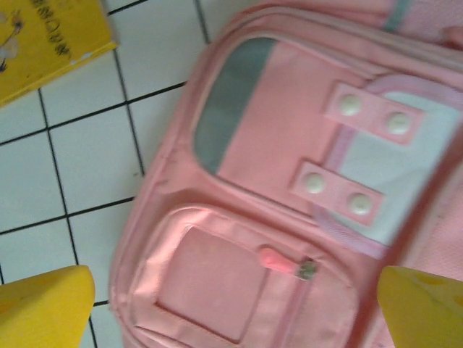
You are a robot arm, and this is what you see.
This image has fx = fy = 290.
Prompt: In which direction, rightward or leftward from the camera, would a sideways sweep of the pink buckle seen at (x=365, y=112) bring it into contact with the yellow book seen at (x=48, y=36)?
Response: Leftward.

Prompt: Pulled directly away from the camera, would the yellow book lead the way ahead of the pink buckle?
Response: Yes.

Prompt: Sweeping across the image from its left edge, which of the yellow book or the pink buckle would the gripper draw level with first?
Response: The yellow book.

Prompt: Measuring in pixels up from the bottom edge of the photo, is the yellow book at a lesser height than the pink buckle?
Response: No.

Prompt: Trimming the image upward from its lower edge, which of the yellow book or the pink buckle is the last to be trimmed off?
Response: The yellow book.

Prompt: Suppose the pink buckle and the yellow book were aligned directly in front of the lens, one behind the other. Which would be hidden, the pink buckle or the yellow book?
Response: The yellow book.

